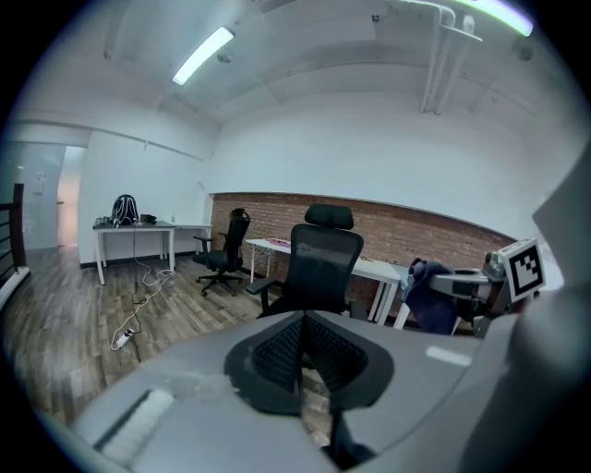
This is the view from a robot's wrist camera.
quick check: the spot at x=370, y=244 or the spot at x=227, y=224 closer to cam?
[A] the spot at x=227, y=224 [B] the spot at x=370, y=244
B
In three-dimensional space, how far apart are the spot at x=257, y=236 and the spot at x=370, y=244?
[A] 1.70 m [B] 0.88 m
A
Distance of the spot at x=336, y=121 from the lens?
[A] 0.36 m [B] 1.45 m [C] 0.91 m [D] 0.58 m
B
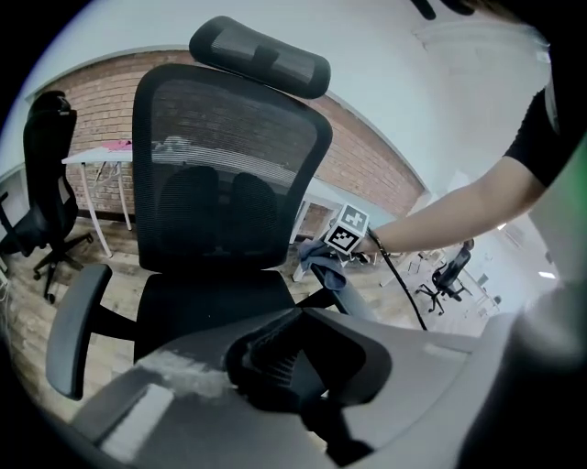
quick check: the spot at x=371, y=175 or the spot at x=272, y=138 closer to cam?
[A] the spot at x=272, y=138 [B] the spot at x=371, y=175
A
In three-dimensional space, how far apart are the spot at x=399, y=323 and the spot at x=340, y=233?
[A] 7.90 m [B] 1.65 m [C] 3.62 m [D] 17.28 m
B
Distance of the spot at x=345, y=311 from the lens?
[A] 0.15 m [B] 1.03 m [C] 0.29 m [D] 0.55 m
C
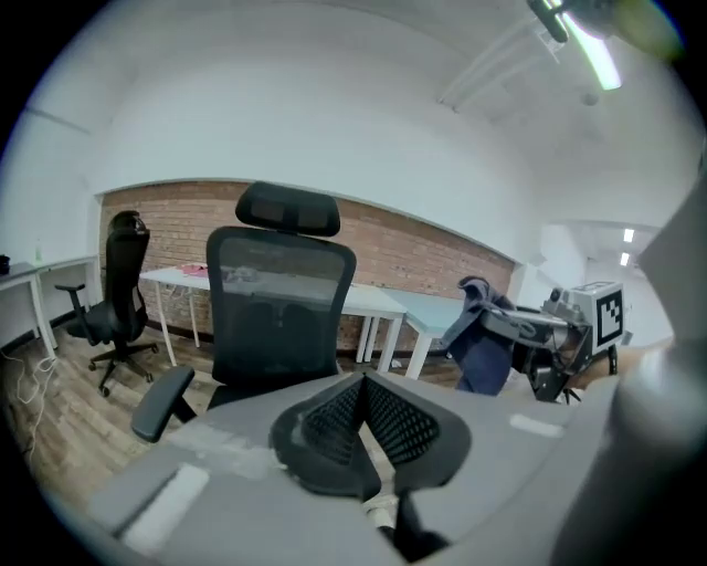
quick check: the spot at x=474, y=188 or the spot at x=262, y=318 closer to cam?
[A] the spot at x=474, y=188 [B] the spot at x=262, y=318
B
In three-dimensional space, how far apart are the spot at x=508, y=315 and the spot at x=268, y=236?
[A] 1.37 m [B] 0.63 m
B
Distance of the spot at x=373, y=166 from the lens?
[A] 0.60 m [B] 1.10 m
B
